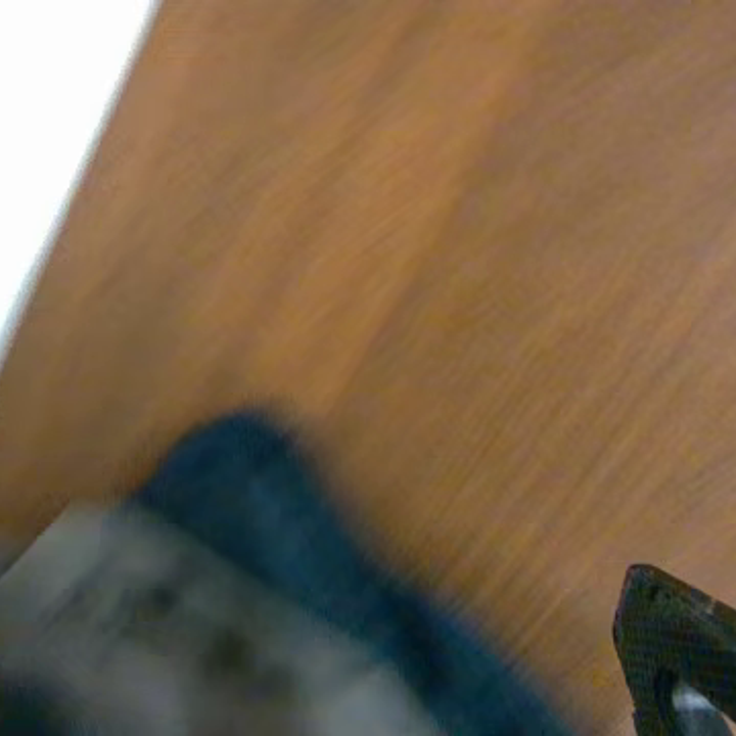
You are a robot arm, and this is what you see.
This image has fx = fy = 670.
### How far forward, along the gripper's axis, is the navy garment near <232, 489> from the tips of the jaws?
10.6 cm

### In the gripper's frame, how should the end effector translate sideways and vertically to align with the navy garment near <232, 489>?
2.2 cm left / 5.8 cm down

